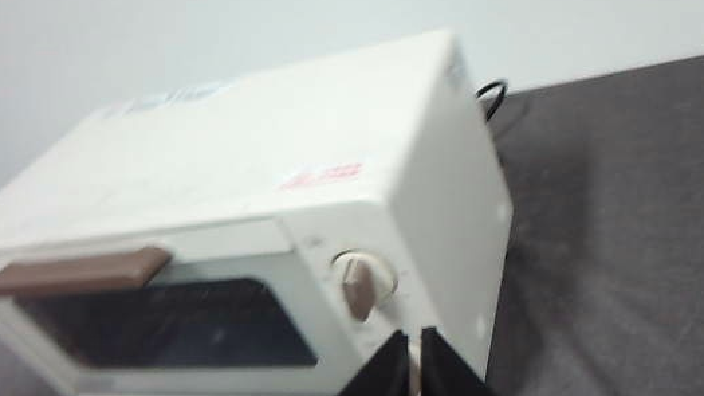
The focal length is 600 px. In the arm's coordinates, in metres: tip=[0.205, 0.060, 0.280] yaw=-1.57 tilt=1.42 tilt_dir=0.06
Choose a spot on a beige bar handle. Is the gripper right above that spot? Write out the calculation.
Beige bar handle: pixel (115, 271)
Going straight down, the gripper lands: below the picture
Error right in the picture ≈ -0.197 m
Error up in the picture ≈ 0.182 m
Picture right, in the arm's axes = (cos(yaw), sin(yaw)) = (cos(-1.57), sin(-1.57)) = (0.001, -1.000)
Picture up, in the arm's axes = (-sin(yaw), cos(yaw)) = (1.000, 0.001)
Move = error right * picture right + error up * picture up = -0.197 * (0.001, -1.000) + 0.182 * (1.000, 0.001) = (0.182, 0.197) m
Goal = tip + move = (0.205, 0.060) + (0.182, 0.197) = (0.387, 0.257) m
Distance to move = sqrt(0.182^2 + 0.197^2) = 0.268 m
Lined up (within 0.02 m)? 0.268 >= 0.02, so no
